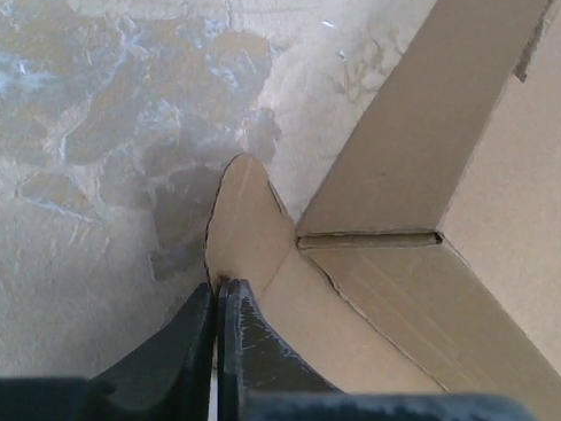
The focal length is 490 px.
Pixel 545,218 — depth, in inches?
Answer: 6.2 inches
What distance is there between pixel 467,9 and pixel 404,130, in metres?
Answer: 0.070 metres
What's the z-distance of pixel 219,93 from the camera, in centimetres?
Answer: 16.4 centimetres
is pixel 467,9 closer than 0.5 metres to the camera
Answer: Yes
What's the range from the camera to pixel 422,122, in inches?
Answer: 6.6 inches
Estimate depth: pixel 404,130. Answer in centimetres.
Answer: 17.2 centimetres
